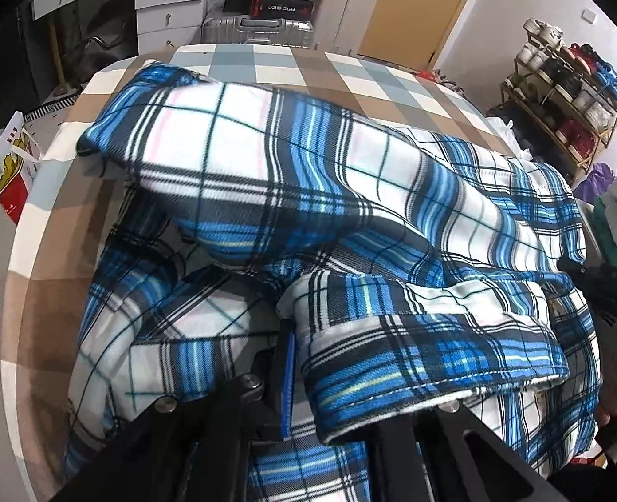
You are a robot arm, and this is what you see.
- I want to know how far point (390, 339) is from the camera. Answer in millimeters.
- approx. 87 mm
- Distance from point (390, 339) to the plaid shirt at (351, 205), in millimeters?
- approx. 60 mm
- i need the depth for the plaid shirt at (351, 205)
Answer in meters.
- approx. 0.118 m
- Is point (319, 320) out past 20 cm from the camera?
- no
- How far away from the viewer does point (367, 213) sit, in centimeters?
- approx. 12.1 cm
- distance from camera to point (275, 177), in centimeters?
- approx. 10.8 cm
